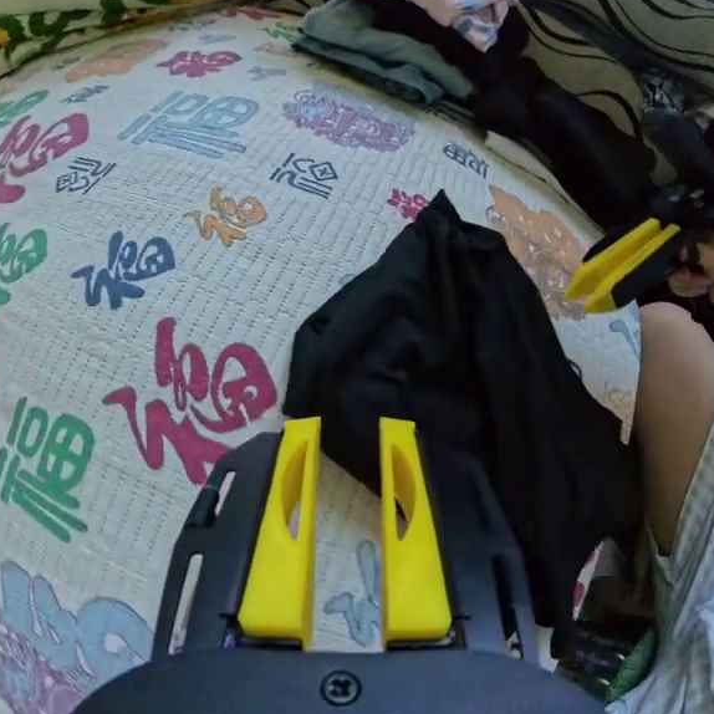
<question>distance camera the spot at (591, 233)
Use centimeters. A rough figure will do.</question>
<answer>45</answer>
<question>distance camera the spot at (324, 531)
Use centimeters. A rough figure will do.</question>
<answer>22</answer>
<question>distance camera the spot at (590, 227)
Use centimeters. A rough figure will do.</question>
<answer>46</answer>
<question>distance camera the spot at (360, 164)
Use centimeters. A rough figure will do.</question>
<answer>36</answer>
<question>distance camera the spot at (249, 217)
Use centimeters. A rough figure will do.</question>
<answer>30</answer>
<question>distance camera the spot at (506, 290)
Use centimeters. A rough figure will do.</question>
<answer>30</answer>
